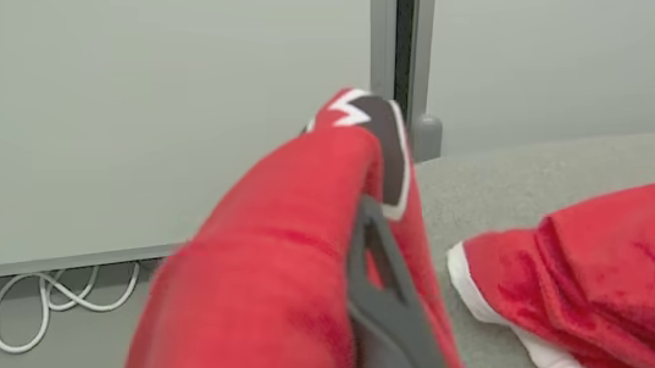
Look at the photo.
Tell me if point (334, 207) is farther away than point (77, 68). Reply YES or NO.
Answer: NO
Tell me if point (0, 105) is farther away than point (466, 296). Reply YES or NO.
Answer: YES
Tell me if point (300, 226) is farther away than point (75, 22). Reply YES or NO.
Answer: NO
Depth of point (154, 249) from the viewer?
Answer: 81.8 centimetres
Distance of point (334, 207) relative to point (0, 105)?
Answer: 71.0 centimetres
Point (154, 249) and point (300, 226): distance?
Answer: 78.0 centimetres
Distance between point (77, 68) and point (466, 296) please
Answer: 53.5 centimetres
